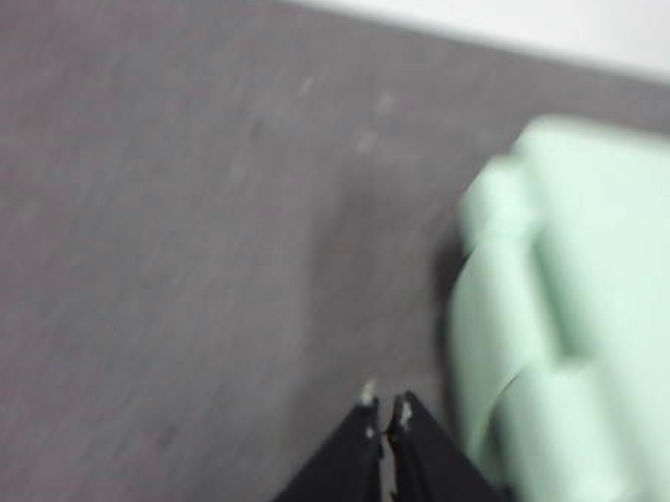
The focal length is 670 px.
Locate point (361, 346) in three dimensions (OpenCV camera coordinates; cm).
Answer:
(1.3, 4.6, 32.2)

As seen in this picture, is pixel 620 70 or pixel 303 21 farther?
pixel 620 70

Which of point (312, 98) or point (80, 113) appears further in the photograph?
point (312, 98)

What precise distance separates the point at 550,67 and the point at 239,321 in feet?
1.72

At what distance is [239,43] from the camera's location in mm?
583

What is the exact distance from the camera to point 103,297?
12.48 inches

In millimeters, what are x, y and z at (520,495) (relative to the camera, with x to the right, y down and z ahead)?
(57, 76, 205)

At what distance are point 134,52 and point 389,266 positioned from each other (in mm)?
284

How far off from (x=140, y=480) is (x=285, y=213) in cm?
18.7

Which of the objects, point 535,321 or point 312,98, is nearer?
point 535,321

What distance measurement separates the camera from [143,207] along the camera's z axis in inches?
14.81

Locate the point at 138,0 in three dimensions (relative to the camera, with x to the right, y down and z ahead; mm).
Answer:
(-171, -220, 613)

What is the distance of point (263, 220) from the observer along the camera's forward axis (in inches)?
15.25

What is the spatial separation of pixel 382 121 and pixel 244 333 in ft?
0.86

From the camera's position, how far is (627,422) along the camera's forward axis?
19.7cm

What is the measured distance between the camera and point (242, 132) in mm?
463

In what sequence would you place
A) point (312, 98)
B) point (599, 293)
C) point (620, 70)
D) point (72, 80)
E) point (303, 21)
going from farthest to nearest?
point (620, 70) → point (303, 21) → point (312, 98) → point (72, 80) → point (599, 293)

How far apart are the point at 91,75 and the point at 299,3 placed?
0.873 feet

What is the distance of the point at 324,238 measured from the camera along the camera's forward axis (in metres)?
0.39

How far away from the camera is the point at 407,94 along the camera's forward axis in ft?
1.88

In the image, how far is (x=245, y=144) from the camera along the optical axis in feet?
1.48

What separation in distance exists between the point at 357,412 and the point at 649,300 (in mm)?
173

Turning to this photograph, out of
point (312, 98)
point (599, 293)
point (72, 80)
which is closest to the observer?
point (599, 293)
